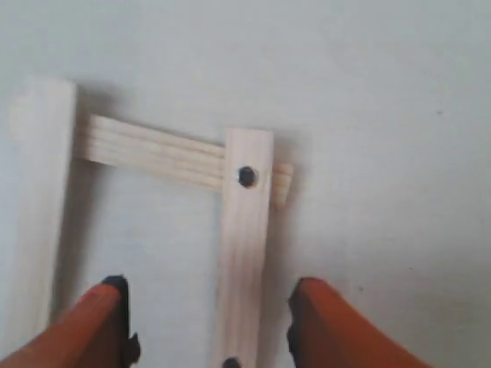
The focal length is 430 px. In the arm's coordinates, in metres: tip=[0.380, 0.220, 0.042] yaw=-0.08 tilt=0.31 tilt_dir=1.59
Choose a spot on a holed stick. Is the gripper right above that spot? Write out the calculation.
Holed stick: at (244, 265)
Where the gripper would land: (216, 268)
Error right in the image: about 0.011 m
Error up in the image: about 0.002 m
Image right, in the arm's axes = (cos(yaw), sin(yaw)) = (cos(-0.08), sin(-0.08)) = (0.997, -0.080)
Image up, in the arm's axes = (-sin(yaw), cos(yaw)) = (0.080, 0.997)
Move = error right * image right + error up * image up = 0.011 * (0.997, -0.080) + 0.002 * (0.080, 0.997) = (0.011, 0.001) m
Goal = tip + move = (0.380, 0.220) + (0.011, 0.001) = (0.391, 0.221) m
Length of the move = sqrt(0.011^2 + 0.001^2) = 0.011 m
Lined up (within 0.02 m)? 0.011 < 0.02, so yes
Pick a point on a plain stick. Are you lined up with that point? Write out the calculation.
Plain stick: at (41, 202)
Where the gripper would land: (216, 268)
Error right in the image: about -0.067 m
Error up in the image: about 0.025 m
Image right, in the arm's axes = (cos(yaw), sin(yaw)) = (cos(-0.08), sin(-0.08)) = (0.997, -0.080)
Image up, in the arm's axes = (-sin(yaw), cos(yaw)) = (0.080, 0.997)
Move = error right * image right + error up * image up = -0.067 * (0.997, -0.080) + 0.025 * (0.080, 0.997) = (-0.065, 0.030) m
Goal = tip + move = (0.380, 0.220) + (-0.065, 0.030) = (0.315, 0.250) m
Length of the move = sqrt((-0.065)^2 + 0.030^2) = 0.072 m
Lined up (within 0.02 m)? 0.072 >= 0.02, so no
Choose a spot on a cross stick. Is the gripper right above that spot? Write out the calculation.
Cross stick: at (156, 152)
Where the gripper would land: (216, 268)
Error right in the image: about -0.025 m
Error up in the image: about 0.045 m
Image right, in the arm's axes = (cos(yaw), sin(yaw)) = (cos(-0.08), sin(-0.08)) = (0.997, -0.080)
Image up, in the arm's axes = (-sin(yaw), cos(yaw)) = (0.080, 0.997)
Move = error right * image right + error up * image up = -0.025 * (0.997, -0.080) + 0.045 * (0.080, 0.997) = (-0.021, 0.047) m
Goal = tip + move = (0.380, 0.220) + (-0.021, 0.047) = (0.359, 0.267) m
Length of the move = sqrt((-0.021)^2 + 0.047^2) = 0.051 m
Lined up (within 0.02 m)? 0.051 >= 0.02, so no
